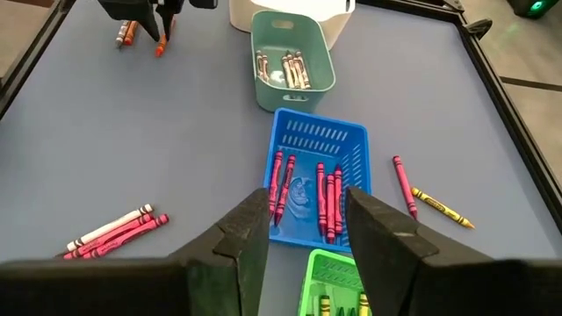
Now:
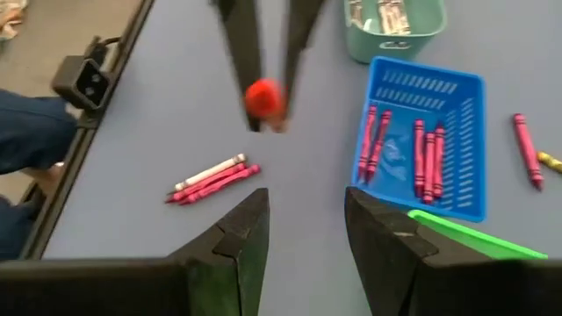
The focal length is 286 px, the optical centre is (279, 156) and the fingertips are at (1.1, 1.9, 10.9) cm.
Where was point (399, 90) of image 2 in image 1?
[302, 137]
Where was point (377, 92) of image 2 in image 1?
[283, 139]
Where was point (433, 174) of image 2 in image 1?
[334, 212]
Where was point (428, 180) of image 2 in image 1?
[330, 218]
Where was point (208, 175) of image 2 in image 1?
[108, 230]
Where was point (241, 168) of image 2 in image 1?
[147, 219]
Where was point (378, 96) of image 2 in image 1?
[284, 143]
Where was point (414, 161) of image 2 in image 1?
[317, 201]
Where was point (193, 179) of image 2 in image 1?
[90, 236]
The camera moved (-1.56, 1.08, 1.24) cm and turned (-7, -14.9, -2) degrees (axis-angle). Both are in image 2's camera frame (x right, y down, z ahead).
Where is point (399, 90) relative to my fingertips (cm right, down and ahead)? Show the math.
Match in image 1: (302, 137)
Lens distortion: small, but there's too little parallax to triangulate reliably
Depth ≈ 31.9 cm
Right of the camera = (x - centre x) × depth / focal length = (399 - 279) × 31.9 / 286 = 13.4 cm
Down from the camera = (y - centre y) × depth / focal length = (90 - 156) × 31.9 / 286 = -7.4 cm
Offset = (right, down, depth) - fingertips = (13.4, -7.4, 31.9) - (1.1, 1.9, 10.9) = (12.3, -9.3, 21.0) cm
Between the fingers? no
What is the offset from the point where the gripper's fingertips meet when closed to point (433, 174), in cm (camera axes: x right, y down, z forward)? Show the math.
Match in image 1: (334, 212)
Lens distortion: small, but there's too little parallax to triangulate reliably
Depth ≈ 29.5 cm
Right of the camera = (x - centre x) × depth / focal length = (433 - 279) × 29.5 / 286 = 15.9 cm
Down from the camera = (y - centre y) × depth / focal length = (174 - 156) × 29.5 / 286 = 1.9 cm
Offset = (right, down, depth) - fingertips = (15.9, 1.9, 29.5) - (1.1, 1.9, 10.9) = (14.8, 0.0, 18.6) cm
Between the fingers? no
